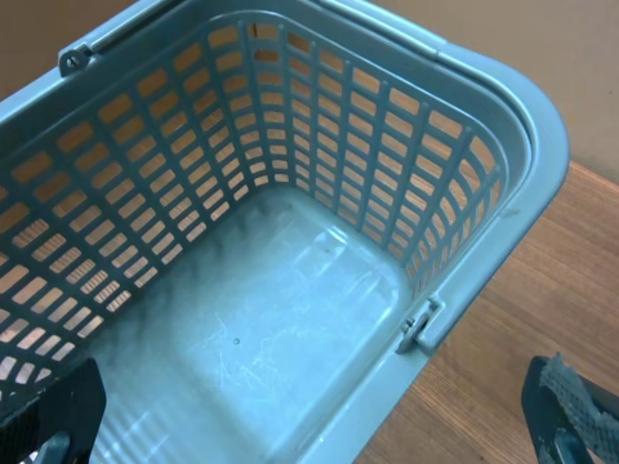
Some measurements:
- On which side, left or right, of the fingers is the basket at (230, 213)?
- left
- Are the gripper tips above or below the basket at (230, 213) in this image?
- below
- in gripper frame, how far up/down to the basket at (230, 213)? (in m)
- 0.125 m down
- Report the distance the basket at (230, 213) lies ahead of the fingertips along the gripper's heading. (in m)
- about 0.385 m
